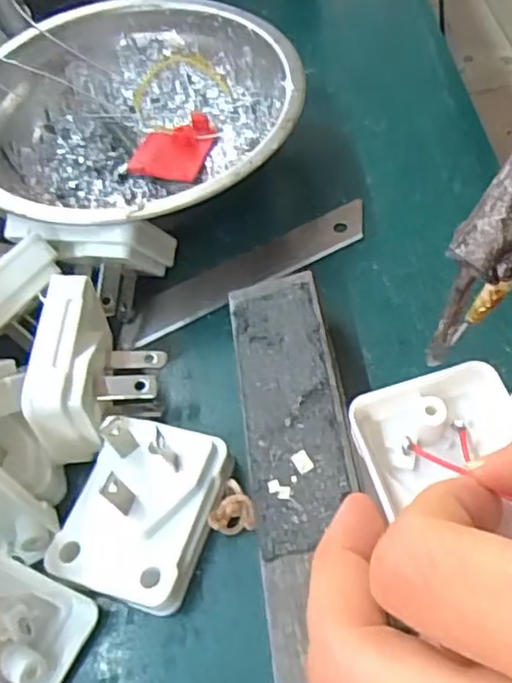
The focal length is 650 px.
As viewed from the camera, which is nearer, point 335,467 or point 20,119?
point 335,467

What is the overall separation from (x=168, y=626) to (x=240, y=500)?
0.036 meters

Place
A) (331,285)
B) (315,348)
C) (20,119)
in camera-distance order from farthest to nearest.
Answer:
1. (20,119)
2. (331,285)
3. (315,348)

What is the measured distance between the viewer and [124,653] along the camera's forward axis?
17.8cm

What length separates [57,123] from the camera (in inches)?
11.28

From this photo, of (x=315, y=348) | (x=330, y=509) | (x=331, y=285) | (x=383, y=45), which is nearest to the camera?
(x=330, y=509)

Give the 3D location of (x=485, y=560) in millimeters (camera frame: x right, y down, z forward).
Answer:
(36, 34, 101)

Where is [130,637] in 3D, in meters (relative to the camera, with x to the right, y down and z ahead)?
(-0.032, 0.076, 0.180)

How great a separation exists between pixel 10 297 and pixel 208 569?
0.100m

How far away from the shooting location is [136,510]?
0.185m

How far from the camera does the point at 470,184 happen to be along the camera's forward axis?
0.246 metres

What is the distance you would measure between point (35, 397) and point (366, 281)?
11.4 centimetres

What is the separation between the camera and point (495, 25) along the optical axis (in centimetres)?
145.2

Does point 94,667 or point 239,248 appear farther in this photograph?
point 239,248

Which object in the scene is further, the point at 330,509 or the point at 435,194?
the point at 435,194

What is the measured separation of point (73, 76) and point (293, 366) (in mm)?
182

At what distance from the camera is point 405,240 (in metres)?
0.233

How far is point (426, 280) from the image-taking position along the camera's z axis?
0.731ft

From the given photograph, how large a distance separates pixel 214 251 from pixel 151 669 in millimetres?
139

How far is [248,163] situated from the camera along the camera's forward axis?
0.714 ft

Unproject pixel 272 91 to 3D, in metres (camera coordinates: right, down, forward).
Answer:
(0.007, -0.101, 0.259)

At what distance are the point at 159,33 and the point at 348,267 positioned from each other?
0.470ft

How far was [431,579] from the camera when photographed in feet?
0.346
